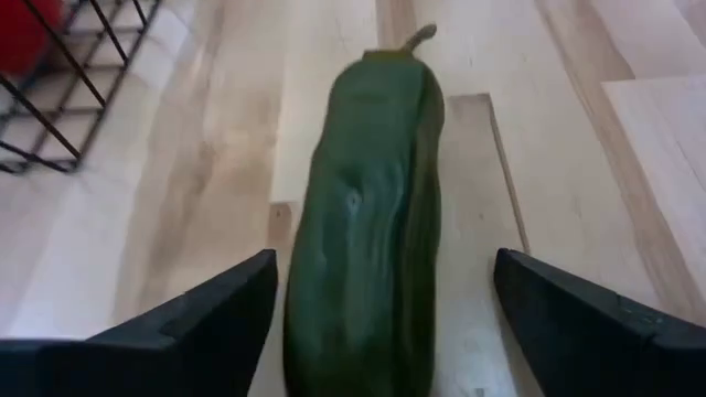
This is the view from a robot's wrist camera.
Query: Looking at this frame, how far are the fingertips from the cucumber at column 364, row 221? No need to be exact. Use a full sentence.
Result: Distance from the claw tips to the cucumber at column 364, row 221 is estimated at 3 cm.
